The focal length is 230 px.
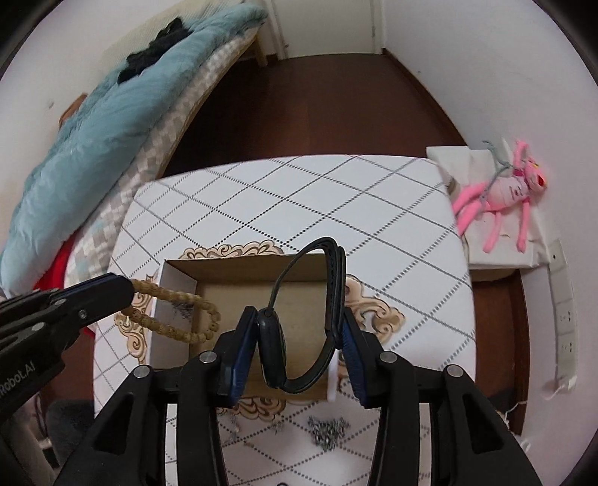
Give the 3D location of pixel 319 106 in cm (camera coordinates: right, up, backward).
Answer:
(12.6, 82.6, -109.3)

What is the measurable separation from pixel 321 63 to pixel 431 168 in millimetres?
1771

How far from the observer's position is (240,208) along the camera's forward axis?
12.41 inches

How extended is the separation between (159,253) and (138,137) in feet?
1.12

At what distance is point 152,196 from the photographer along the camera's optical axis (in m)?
0.37

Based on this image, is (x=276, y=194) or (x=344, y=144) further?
(x=344, y=144)

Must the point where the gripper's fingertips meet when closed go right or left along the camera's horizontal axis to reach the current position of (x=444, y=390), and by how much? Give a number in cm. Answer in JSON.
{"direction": "right", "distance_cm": 5.0}

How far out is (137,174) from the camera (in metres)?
0.42

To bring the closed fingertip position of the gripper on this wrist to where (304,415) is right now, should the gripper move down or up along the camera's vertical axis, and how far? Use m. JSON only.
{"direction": "down", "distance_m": 0.133}

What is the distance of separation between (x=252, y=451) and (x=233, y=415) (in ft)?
0.16

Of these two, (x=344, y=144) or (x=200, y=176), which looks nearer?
(x=200, y=176)

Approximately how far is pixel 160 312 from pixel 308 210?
0.21 m

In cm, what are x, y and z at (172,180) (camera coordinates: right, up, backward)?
(-23.5, 14.1, -37.4)

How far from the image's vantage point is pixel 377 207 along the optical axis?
281 mm

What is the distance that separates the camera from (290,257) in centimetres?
20.3

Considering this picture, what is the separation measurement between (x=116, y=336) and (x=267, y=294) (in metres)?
0.27

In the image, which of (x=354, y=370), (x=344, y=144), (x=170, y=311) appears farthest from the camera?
(x=344, y=144)

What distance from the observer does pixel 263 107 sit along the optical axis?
1.17m

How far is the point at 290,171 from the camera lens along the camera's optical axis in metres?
0.33

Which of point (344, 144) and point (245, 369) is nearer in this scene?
point (245, 369)

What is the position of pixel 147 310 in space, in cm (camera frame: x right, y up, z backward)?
(-21.8, -8.1, -27.8)

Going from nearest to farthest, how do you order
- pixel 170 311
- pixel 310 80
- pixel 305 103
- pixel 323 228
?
pixel 170 311 < pixel 323 228 < pixel 305 103 < pixel 310 80

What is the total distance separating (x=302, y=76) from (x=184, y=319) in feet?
5.69

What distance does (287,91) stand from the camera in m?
1.22

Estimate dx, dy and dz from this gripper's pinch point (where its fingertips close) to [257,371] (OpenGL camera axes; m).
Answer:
(-0.044, -0.090, -0.096)

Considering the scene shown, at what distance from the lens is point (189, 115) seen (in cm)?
58.4

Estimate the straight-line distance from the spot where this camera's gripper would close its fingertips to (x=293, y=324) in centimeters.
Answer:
11.7
